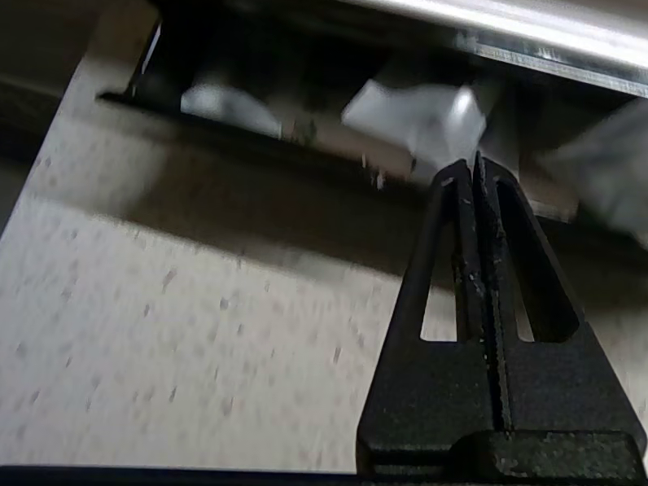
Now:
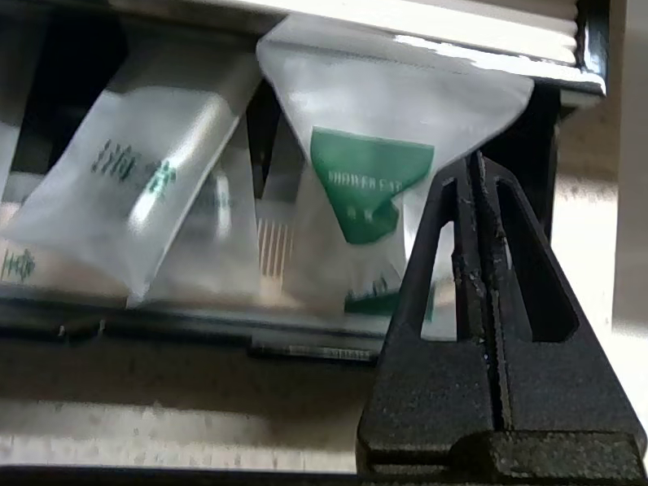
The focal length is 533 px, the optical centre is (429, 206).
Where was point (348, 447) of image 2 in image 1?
hidden
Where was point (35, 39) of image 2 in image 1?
[304, 55]
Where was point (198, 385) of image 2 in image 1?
hidden
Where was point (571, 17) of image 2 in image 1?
out of view
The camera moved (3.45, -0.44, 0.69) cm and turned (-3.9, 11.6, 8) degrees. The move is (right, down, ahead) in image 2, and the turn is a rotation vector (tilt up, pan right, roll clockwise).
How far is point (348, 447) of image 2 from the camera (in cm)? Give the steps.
In image 1: hidden, so can't triangulate
Depth ~ 19.0 cm
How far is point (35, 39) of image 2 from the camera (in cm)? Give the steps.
In image 1: (304, 55)
Lens distortion: small
Corrected for the turn = (304, 55) rotated by (3.9, -11.6, -8) degrees = (153, 30)
Shift in x = 153 - 35 = 118 px
Pixels from centre = 153 - 429 = -276 px
Depth = (focal length * move right - pixels from centre * move ahead) / shift = (533 * 3.45 - (-276) * 0.69) / 118 = (1838.85 - (-190.44)) / 118 = 2029.29 / 118 = 17.2 cm
